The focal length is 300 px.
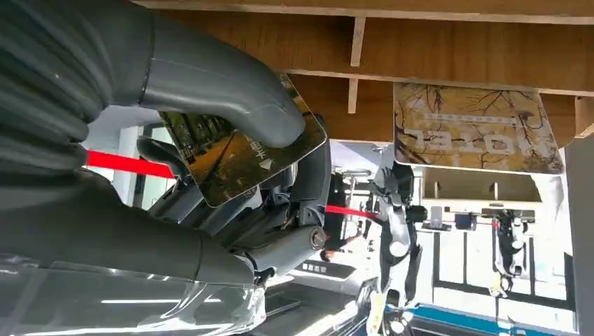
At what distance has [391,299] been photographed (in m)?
1.706

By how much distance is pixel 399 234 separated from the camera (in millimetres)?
1732

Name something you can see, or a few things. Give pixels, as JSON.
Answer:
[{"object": "card", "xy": [241, 157]}, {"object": "wooden slotted organizer", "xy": [448, 49]}]

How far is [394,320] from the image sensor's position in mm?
1897
